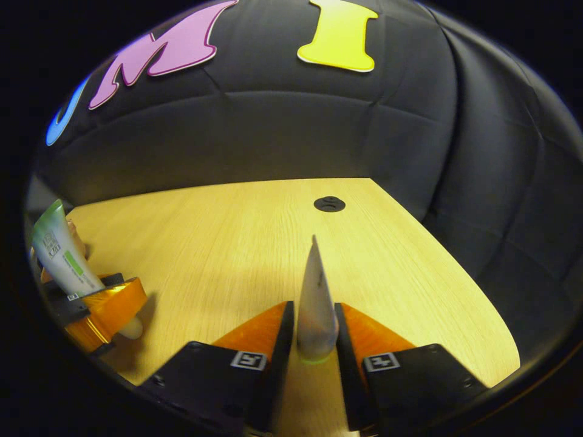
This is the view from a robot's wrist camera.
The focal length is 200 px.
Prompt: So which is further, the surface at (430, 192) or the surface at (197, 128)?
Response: The surface at (430, 192).

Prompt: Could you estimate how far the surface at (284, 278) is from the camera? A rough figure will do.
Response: About 20 cm.

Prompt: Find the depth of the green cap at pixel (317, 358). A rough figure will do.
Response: About 10 cm.

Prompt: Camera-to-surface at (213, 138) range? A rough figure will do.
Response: About 35 cm.

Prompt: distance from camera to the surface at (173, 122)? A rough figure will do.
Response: About 30 cm.

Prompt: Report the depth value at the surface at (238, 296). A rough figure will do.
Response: About 18 cm.

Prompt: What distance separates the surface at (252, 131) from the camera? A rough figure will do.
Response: About 35 cm.

